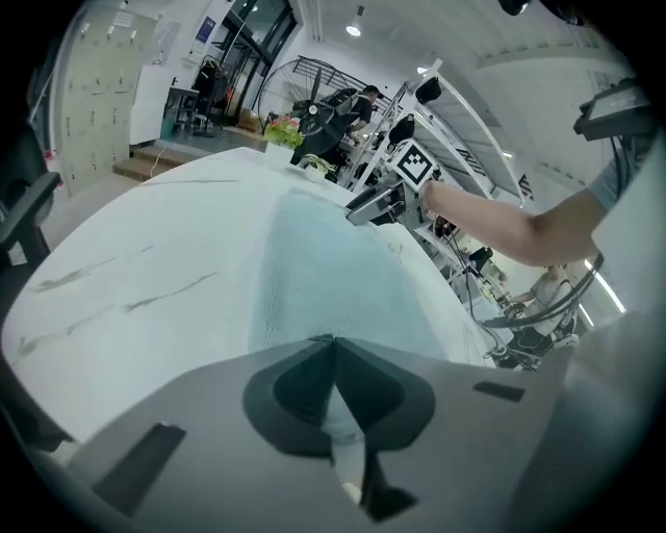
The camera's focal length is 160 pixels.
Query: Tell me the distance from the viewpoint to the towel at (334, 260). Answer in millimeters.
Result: 207
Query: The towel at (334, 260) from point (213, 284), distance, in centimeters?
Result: 14.1
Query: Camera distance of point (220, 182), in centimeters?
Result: 21.6
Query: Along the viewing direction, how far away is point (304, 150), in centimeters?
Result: 112.7
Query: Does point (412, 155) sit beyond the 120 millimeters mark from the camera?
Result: Yep.
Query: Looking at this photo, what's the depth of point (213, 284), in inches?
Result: 4.3
